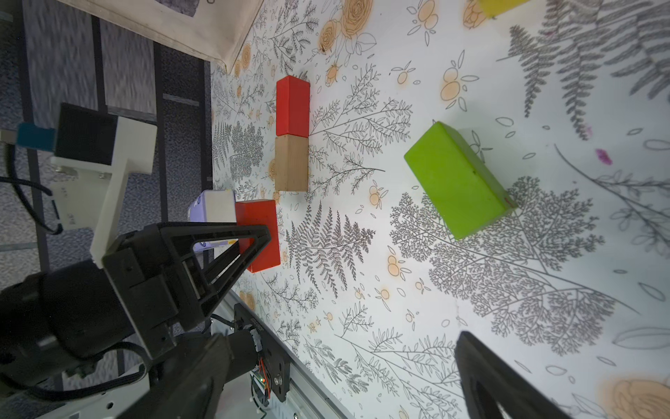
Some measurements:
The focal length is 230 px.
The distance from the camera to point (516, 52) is 0.14 m.
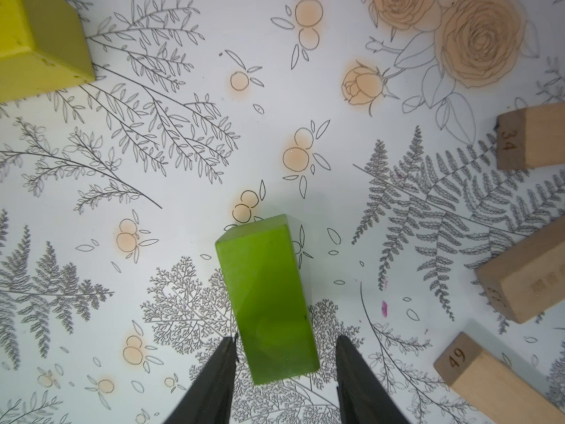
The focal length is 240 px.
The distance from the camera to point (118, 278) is 0.13 m.
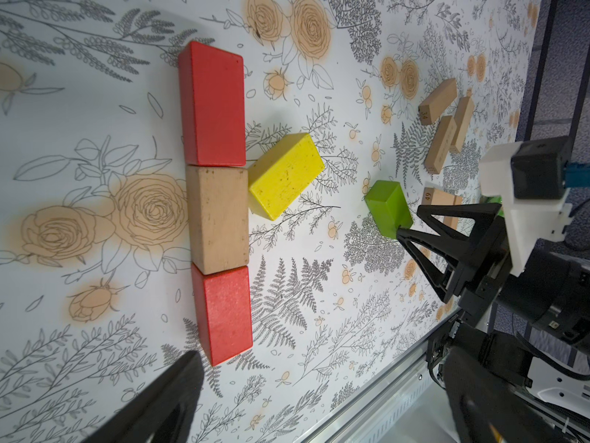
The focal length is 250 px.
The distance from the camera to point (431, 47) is 0.29 m.
